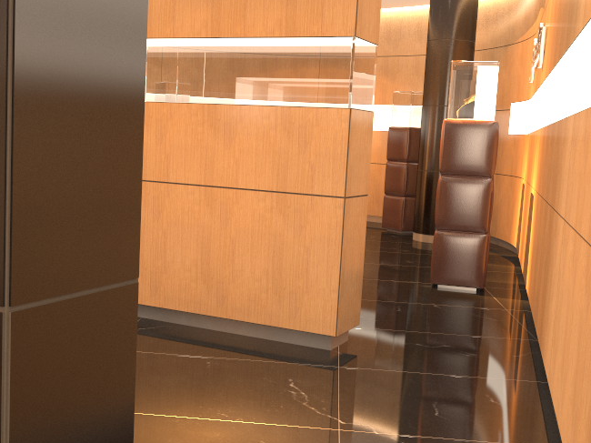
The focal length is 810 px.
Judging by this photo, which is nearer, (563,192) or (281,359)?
(563,192)

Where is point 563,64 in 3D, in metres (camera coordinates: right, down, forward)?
(1.63, -0.96, 5.01)

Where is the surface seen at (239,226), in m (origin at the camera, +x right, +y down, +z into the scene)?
(-0.35, 0.03, 5.01)

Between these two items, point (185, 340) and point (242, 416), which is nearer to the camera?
point (242, 416)

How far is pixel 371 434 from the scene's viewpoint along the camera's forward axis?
3513 millimetres

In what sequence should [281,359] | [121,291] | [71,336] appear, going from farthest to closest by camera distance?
[281,359]
[121,291]
[71,336]

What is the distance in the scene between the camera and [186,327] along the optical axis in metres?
5.22

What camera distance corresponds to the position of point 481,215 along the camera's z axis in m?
7.08

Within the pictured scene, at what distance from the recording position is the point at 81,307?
1593mm

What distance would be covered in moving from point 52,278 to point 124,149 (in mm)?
325

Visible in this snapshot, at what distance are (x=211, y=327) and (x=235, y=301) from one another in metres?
0.29

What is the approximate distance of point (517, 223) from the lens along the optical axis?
9709 mm

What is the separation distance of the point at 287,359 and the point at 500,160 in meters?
6.83

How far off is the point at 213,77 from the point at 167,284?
1.37 meters

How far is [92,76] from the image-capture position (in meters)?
1.56

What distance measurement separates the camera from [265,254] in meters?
4.95

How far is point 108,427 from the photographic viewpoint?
67.5 inches

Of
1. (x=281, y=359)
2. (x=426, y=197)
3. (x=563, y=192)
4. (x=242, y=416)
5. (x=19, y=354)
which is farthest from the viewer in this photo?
(x=426, y=197)

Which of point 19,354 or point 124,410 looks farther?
point 124,410

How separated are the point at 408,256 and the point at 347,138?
15.3 ft

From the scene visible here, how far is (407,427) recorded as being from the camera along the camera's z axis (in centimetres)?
362

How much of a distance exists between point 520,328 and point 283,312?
190cm

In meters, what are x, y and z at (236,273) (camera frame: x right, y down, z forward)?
(-0.37, 0.33, 5.05)
